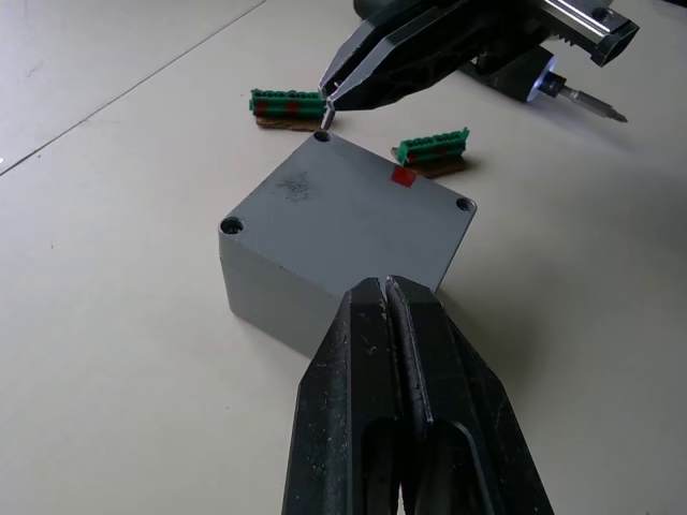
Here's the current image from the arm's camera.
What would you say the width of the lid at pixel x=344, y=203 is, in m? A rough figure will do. ~0.08 metres.
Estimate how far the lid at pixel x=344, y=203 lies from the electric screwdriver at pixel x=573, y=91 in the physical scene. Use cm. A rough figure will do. ~26 centimetres.
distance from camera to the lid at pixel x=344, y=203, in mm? ~162 millimetres.
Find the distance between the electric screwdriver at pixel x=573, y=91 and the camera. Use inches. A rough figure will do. ~13 inches.
